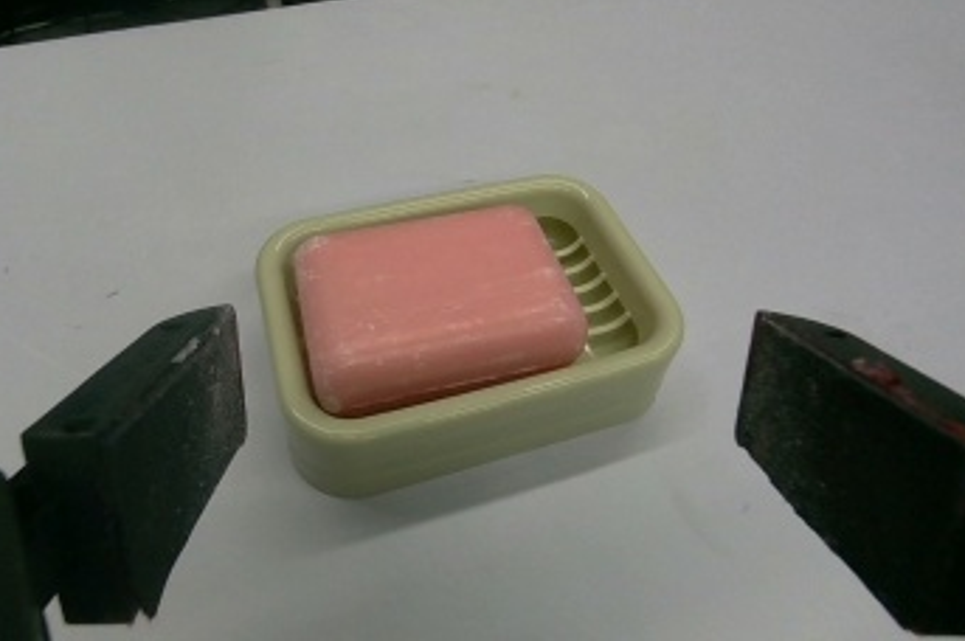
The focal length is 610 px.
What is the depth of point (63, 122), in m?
0.280
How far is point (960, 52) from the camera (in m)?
0.353
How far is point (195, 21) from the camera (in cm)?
33.8
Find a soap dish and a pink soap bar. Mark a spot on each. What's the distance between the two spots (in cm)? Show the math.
Soap dish: at (358, 456), depth ≈ 16.1 cm
Pink soap bar: at (440, 307), depth ≈ 16.5 cm
Offset across the image ≈ 4.5 cm
Depth offset = 16.5 − 16.1 = 0.4 cm
Straight-line distance = √(offset across the image² + depth offset²) = √(4.5² + 0.4²) = 4.5 cm
